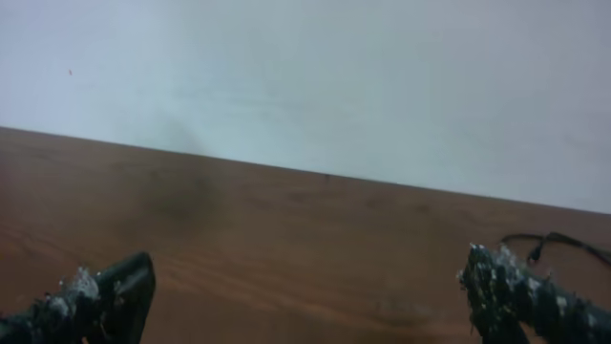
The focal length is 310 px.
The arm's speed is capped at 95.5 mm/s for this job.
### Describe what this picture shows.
A brown wood-look surface meets a pale wall, with two dark, worn gripper fingers at the lower corners and a thin black cord on the right.

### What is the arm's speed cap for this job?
The arm's speed is capped at 95.5 mm/s.

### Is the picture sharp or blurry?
The picture is rather soft and blurry.

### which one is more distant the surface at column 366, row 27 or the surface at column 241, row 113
The surface at column 241, row 113

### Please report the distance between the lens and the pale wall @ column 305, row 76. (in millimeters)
584 millimeters

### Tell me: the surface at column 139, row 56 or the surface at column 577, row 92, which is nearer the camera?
The surface at column 577, row 92

